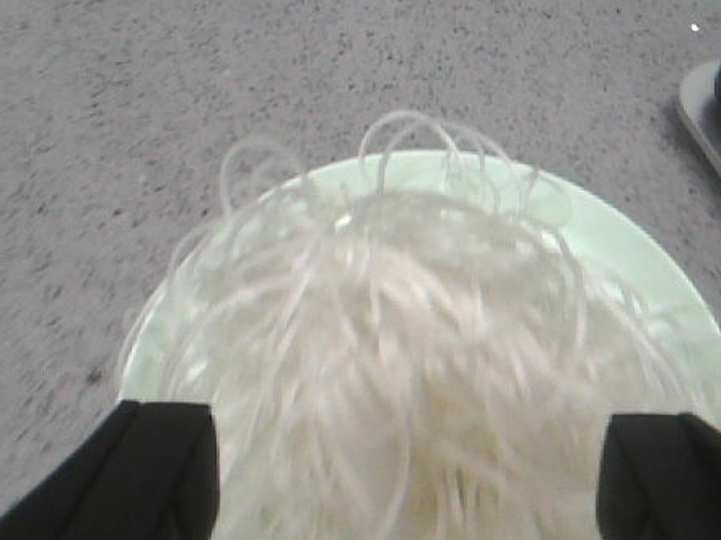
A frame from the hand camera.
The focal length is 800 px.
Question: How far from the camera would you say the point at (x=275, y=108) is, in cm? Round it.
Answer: 32

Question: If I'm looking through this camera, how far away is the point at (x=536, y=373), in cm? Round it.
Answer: 17

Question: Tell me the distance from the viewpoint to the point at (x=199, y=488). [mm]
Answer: 102

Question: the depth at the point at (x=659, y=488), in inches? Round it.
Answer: 4

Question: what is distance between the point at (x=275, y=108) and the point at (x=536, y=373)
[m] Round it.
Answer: 0.19

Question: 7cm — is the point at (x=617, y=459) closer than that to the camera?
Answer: no

